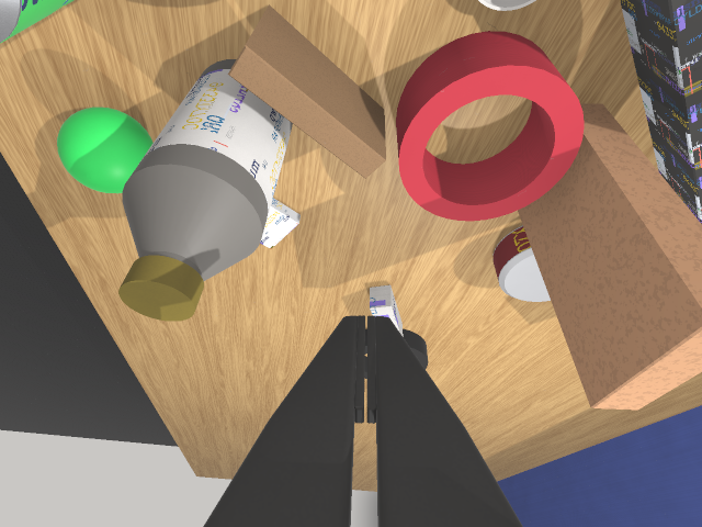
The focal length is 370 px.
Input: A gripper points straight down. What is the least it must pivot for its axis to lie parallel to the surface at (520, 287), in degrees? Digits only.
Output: 90
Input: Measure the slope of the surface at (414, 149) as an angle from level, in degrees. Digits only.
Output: 0
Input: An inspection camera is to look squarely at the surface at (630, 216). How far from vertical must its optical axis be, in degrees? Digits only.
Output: 90
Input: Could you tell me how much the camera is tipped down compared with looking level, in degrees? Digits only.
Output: 40
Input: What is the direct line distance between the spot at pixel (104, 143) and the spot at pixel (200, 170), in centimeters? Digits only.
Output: 12
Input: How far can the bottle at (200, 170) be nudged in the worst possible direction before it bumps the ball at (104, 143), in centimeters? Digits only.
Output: 3
